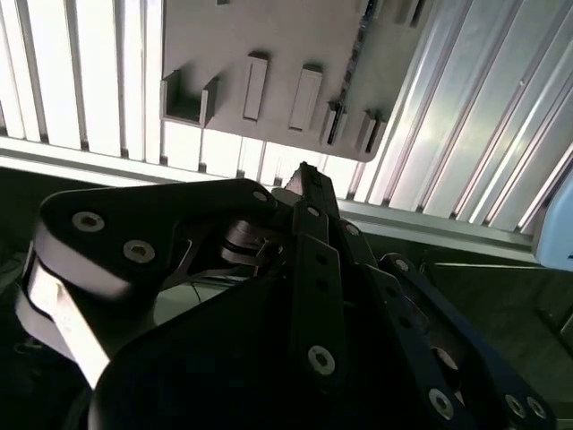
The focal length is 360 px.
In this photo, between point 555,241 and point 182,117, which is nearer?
point 182,117

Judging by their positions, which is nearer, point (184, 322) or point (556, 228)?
point (184, 322)

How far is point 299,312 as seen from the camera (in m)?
0.08

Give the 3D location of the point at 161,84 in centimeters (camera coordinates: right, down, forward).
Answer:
(-9.8, -10.1, 28.0)

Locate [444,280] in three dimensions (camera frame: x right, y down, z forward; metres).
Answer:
(0.568, 0.246, 1.262)

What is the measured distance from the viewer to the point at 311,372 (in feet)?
0.21

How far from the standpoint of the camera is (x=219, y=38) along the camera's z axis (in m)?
0.30

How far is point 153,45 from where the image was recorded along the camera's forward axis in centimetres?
30.7

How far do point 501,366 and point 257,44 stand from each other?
286mm

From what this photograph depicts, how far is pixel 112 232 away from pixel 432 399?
0.242ft

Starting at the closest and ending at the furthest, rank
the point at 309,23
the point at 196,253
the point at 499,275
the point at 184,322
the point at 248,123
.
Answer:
the point at 184,322
the point at 196,253
the point at 309,23
the point at 248,123
the point at 499,275

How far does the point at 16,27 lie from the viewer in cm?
30.1

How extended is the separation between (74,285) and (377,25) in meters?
0.30

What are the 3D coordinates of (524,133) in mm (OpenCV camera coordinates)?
(230, -76, 338)

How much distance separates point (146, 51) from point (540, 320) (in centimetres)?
164.7

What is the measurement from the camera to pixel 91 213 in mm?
79

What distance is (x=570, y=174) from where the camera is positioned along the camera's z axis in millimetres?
332

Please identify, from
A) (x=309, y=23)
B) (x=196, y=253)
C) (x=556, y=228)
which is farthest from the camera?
(x=556, y=228)

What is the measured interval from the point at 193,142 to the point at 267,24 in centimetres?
13.1

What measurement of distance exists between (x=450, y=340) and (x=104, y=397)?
0.09m

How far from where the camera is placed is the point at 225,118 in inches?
13.12

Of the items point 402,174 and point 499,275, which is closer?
point 402,174

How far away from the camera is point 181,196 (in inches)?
3.86
